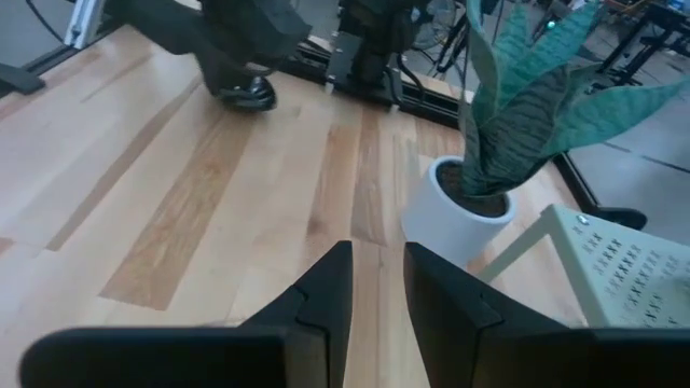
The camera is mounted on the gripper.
The left/right displacement of the plant seen at 518,97 relative to the tool tip is 102 mm to the right.
Measured along the approach axis, the fingertips are short of the plant seen at 518,97 by 141 mm.
Measured in the wrist cam image, the plant seen at 518,97's vertical distance from the end effector's aim line is 37 mm up.
